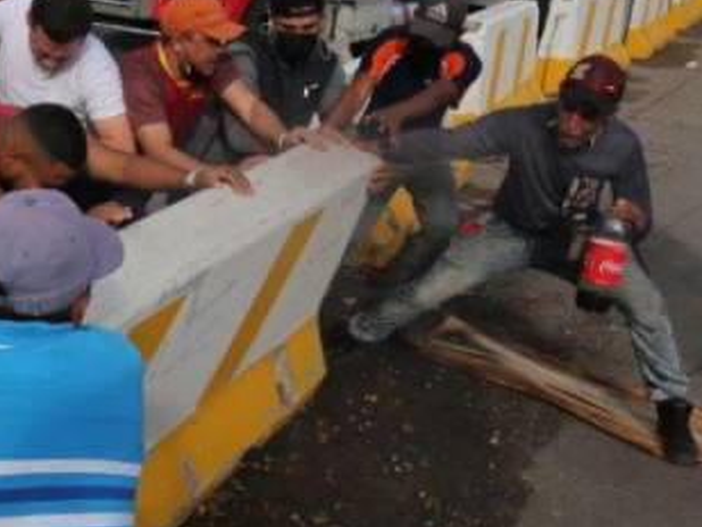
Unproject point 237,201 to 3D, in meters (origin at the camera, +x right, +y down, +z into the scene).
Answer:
(-0.41, -0.21, 3.97)

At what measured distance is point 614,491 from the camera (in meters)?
4.80

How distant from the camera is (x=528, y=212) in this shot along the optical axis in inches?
206

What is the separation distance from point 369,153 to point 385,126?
0.74 m

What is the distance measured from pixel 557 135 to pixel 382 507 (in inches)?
71.4

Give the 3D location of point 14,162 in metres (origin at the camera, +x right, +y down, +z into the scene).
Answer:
(-1.10, -0.33, 3.61)

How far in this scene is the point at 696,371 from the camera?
6.14 meters

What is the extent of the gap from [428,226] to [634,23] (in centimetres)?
1026

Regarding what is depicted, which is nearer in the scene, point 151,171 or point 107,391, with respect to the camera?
point 107,391

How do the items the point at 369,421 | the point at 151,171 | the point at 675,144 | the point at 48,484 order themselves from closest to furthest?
the point at 48,484 < the point at 151,171 < the point at 369,421 < the point at 675,144

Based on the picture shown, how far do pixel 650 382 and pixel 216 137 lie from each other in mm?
2233

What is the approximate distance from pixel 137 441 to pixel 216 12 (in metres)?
3.08

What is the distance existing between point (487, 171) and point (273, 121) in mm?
4360

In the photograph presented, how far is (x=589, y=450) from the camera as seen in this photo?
16.8 ft

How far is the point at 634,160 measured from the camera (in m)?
5.19

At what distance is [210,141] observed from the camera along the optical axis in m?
5.28

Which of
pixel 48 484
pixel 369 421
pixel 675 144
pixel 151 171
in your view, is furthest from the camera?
pixel 675 144

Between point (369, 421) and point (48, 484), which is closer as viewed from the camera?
point (48, 484)

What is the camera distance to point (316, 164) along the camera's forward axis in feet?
15.1

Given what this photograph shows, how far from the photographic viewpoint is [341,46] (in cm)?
1054

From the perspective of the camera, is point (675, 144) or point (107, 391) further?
point (675, 144)

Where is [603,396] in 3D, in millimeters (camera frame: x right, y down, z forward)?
(1178, 651, 5564)

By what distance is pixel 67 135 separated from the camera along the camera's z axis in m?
3.53
